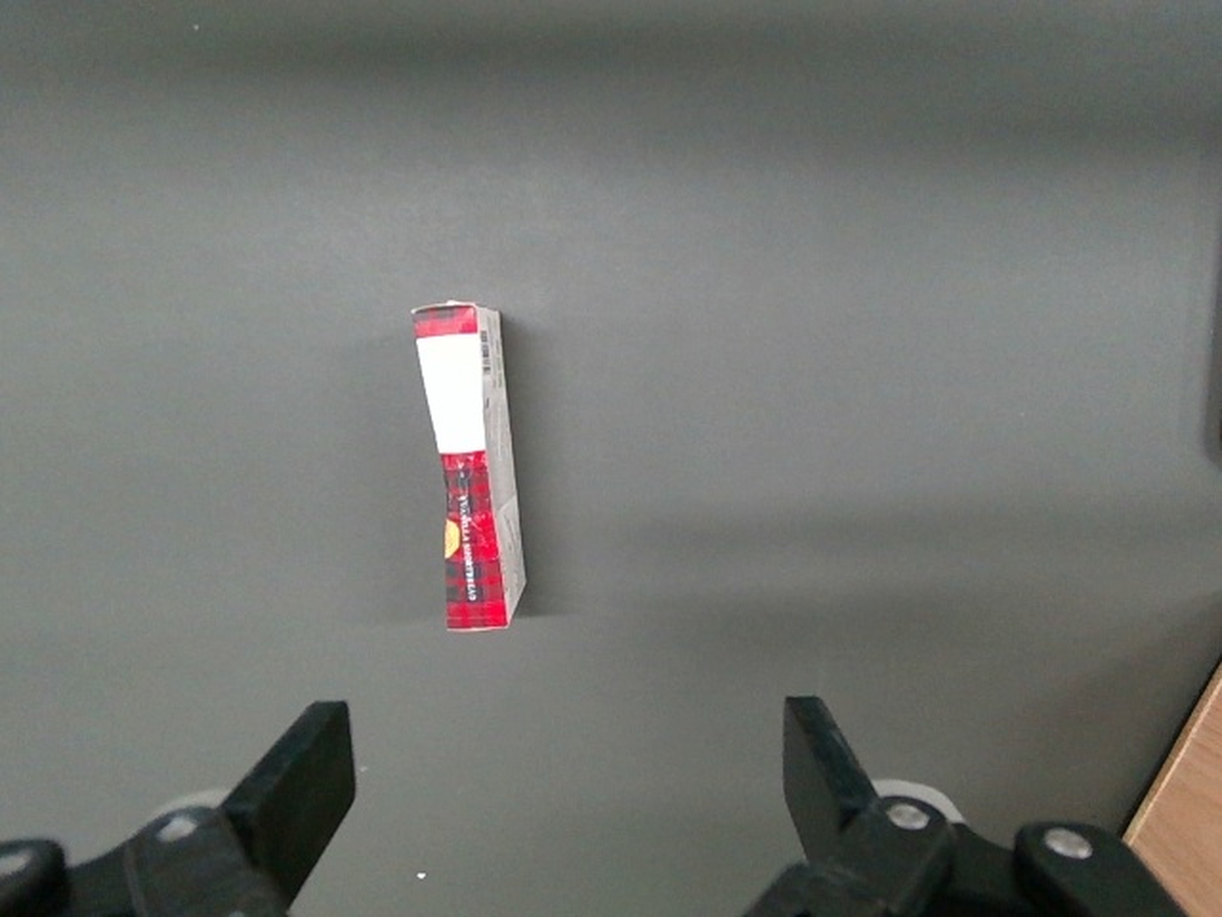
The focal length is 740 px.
Can u tell how long the red-and-grey carton box is
Give it in inches.
Answer: 8.4
How wide should I open the fingers to get around the red-and-grey carton box in inches?
Answer: 1.9
How far away from the viewer does the red-and-grey carton box sit in inches?
Answer: 18.6
